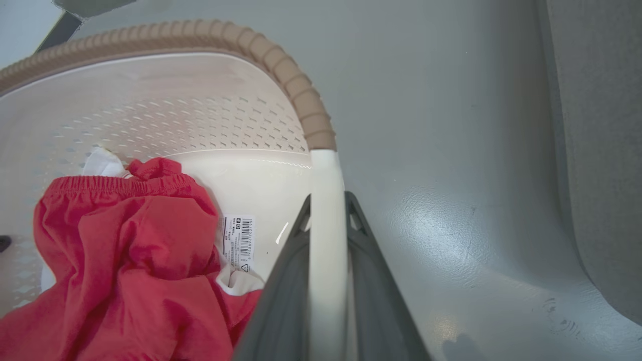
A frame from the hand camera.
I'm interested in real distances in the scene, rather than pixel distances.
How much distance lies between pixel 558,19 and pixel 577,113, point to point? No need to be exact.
My estimate is 4 inches.
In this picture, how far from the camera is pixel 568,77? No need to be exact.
I'd say 9 inches.
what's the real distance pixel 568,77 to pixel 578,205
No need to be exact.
roughly 5 inches
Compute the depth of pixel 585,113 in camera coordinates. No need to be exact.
Approximately 8 inches.
